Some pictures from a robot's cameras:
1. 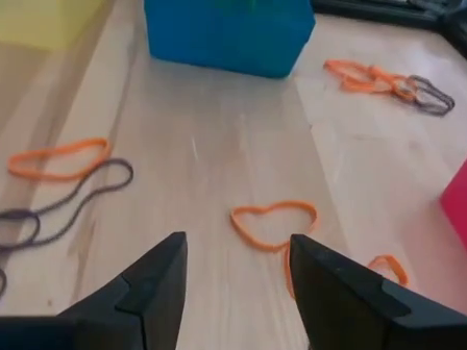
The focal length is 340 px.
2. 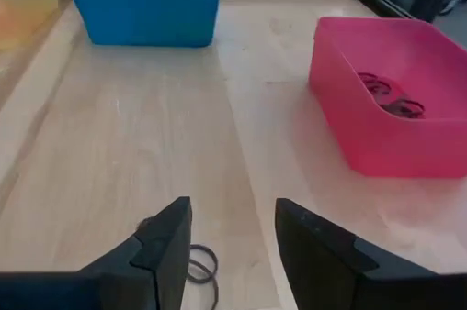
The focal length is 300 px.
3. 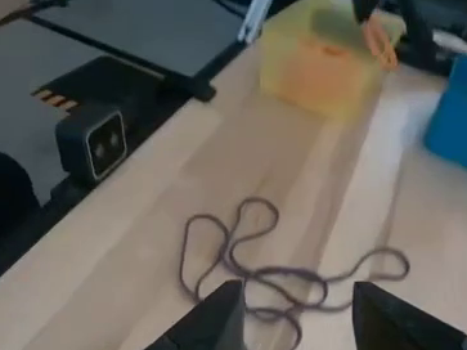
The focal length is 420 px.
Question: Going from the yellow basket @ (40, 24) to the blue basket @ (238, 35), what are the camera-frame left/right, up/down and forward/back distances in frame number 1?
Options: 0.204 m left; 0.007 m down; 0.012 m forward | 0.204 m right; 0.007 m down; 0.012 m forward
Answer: 0.204 m right; 0.007 m down; 0.012 m forward

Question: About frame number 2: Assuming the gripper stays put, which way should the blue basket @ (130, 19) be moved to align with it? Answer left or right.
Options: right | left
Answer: right

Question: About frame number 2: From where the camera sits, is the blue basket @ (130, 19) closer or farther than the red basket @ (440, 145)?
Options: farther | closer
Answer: farther

